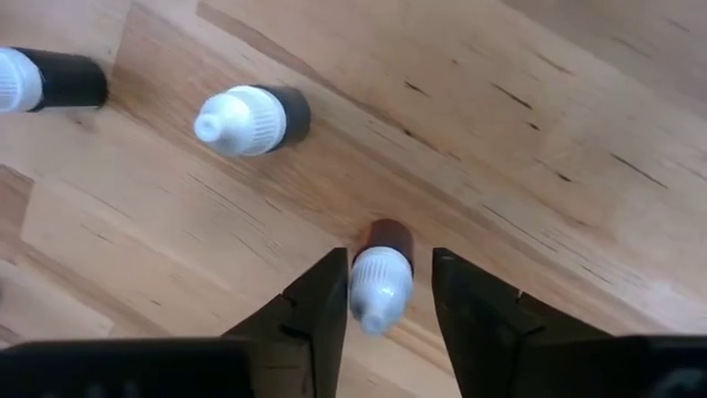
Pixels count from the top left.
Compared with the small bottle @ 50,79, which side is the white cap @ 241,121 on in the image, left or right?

Right.

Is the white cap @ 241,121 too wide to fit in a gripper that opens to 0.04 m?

No.

